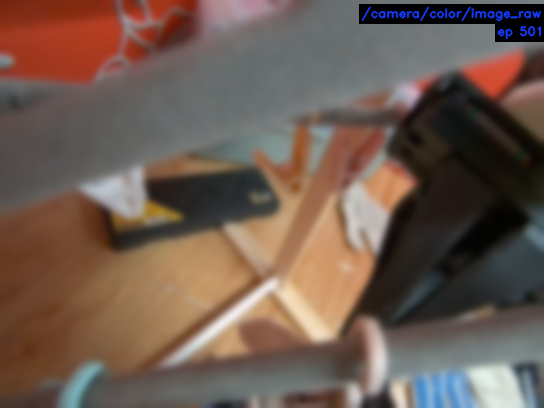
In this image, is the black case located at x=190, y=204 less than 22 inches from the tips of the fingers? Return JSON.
{"value": true}
